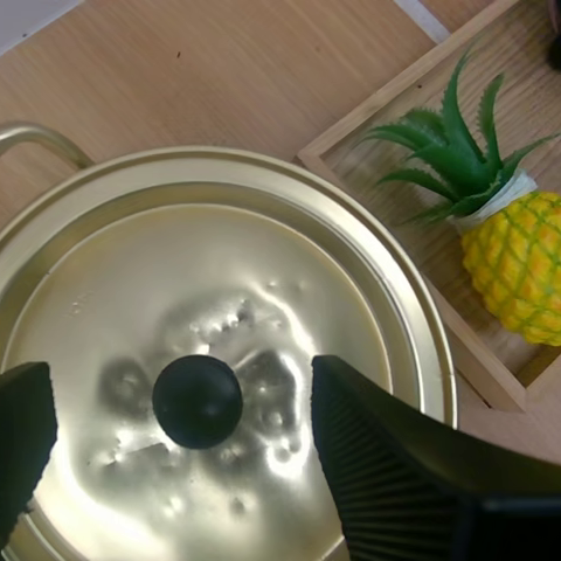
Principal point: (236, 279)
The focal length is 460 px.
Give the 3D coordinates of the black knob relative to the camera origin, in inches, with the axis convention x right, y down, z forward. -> (-0.4, 1.3, 4.7)
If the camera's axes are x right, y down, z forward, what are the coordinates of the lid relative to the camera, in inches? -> (-0.4, 0.2, 6.0)
